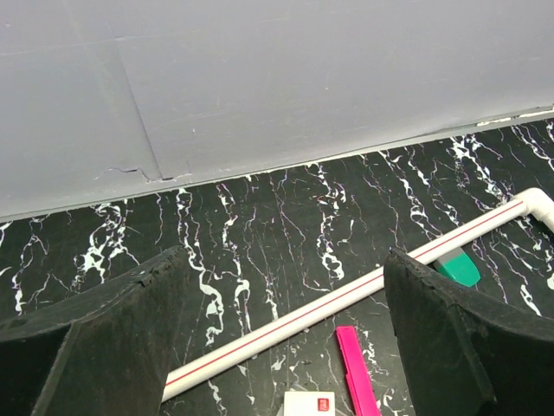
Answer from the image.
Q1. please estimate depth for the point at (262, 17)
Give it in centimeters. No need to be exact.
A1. about 42 cm

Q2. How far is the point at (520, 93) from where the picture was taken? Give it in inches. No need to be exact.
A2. about 25 in

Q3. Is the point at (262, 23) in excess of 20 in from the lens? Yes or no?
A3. no

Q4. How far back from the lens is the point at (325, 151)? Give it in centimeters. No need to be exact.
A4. about 62 cm

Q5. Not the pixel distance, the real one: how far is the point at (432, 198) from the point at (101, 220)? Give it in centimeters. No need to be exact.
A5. about 50 cm

